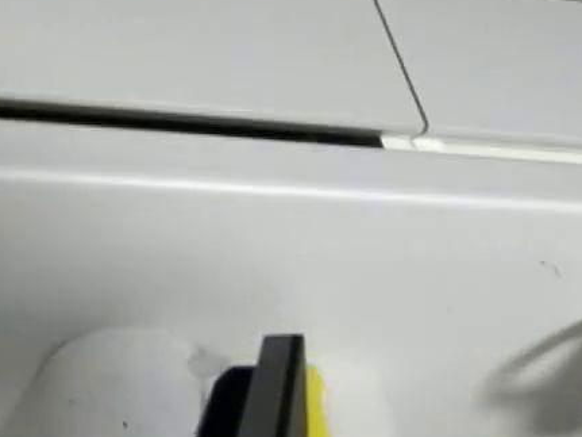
If you stretched a string from the spot at pixel (386, 301) straight to the spot at pixel (420, 100), how long would it be? Round it.
Answer: about 4 inches
If you stretched a string from the spot at pixel (162, 45) straight to the spot at pixel (569, 267), how long would it be? Round it.
Answer: about 9 inches
If you stretched a string from the spot at pixel (489, 66) straight to the spot at pixel (419, 361), how long would it be? Round it.
Answer: about 7 inches
What's the depth of the spot at pixel (419, 361) in this frame? Round it.
Answer: about 20 inches
distance camera the spot at pixel (386, 301)
Round it.
Answer: about 19 inches
Give me the depth of the spot at pixel (216, 3). Round it.
Answer: about 20 inches
Work out how far the spot at pixel (162, 45) is from the camera's viewpoint. Round it.
Answer: about 19 inches
From the camera, how far is the spot at pixel (420, 100)? Round it.
Answer: about 19 inches
